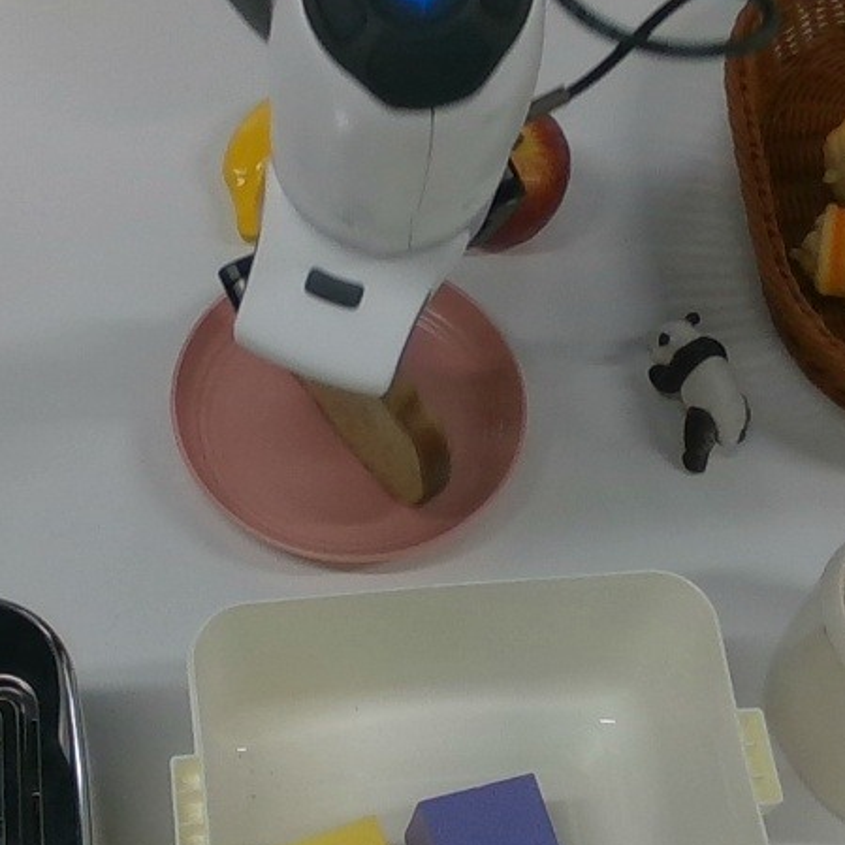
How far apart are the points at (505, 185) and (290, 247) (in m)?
0.159
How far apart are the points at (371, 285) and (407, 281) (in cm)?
1.3
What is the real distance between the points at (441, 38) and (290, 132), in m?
0.078
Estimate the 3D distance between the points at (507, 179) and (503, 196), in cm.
0.8
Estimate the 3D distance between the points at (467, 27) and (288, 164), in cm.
12.3
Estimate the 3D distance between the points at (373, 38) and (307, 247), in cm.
14.1
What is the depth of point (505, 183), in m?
0.737
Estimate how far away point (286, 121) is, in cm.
54.1
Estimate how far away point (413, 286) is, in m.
0.618
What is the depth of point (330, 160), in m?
0.536
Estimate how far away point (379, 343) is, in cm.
62.3
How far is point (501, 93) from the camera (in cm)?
50.0
